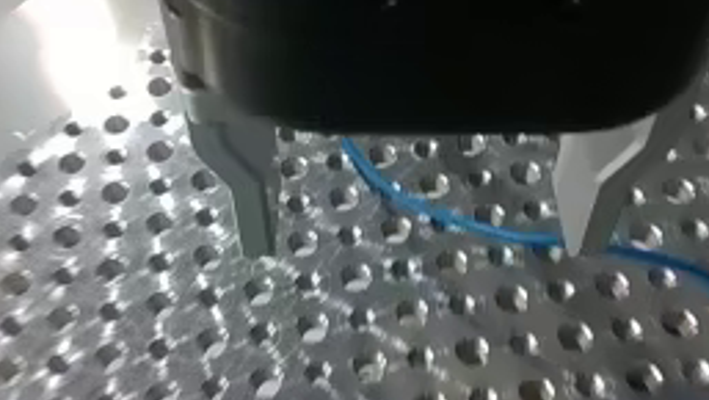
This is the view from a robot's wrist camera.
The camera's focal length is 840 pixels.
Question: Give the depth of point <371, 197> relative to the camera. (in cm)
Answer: 25.9 cm

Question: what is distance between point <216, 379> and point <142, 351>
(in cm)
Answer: 2.4 cm

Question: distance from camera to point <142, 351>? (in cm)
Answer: 23.6 cm

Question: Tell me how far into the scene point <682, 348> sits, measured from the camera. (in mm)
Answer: 225 mm

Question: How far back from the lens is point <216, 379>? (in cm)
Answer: 23.0 cm

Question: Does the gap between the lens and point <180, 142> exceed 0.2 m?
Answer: yes

